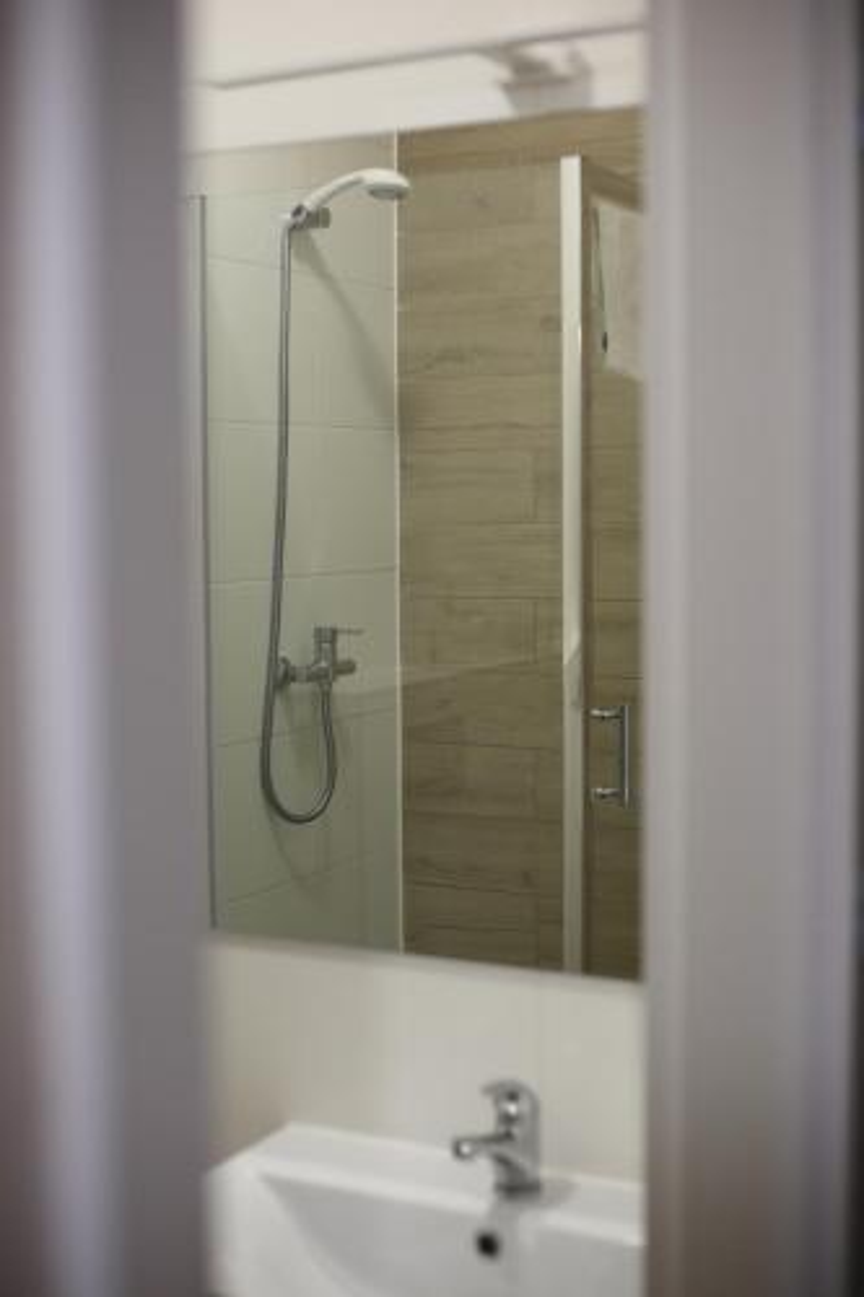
Q1. how long the bathroom mirror is? A rough figure will do.
A1. 0.9 meters

Q2. What depth does the camera see the bathroom mirror at? A rough figure will do.
A2. 2.6 meters

